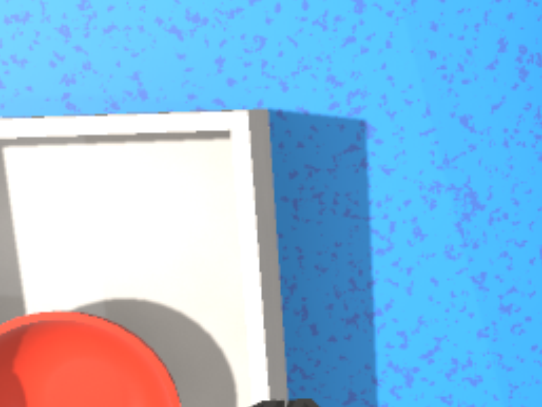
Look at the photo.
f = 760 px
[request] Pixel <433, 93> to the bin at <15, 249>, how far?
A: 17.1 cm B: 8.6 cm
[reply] A
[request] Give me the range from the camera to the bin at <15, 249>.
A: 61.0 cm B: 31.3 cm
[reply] B
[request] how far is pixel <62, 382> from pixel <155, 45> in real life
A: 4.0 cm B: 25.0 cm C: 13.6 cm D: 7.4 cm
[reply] C
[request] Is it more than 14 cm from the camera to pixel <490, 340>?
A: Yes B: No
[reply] A
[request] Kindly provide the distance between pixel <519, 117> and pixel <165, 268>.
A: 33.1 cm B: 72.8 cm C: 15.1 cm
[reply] C
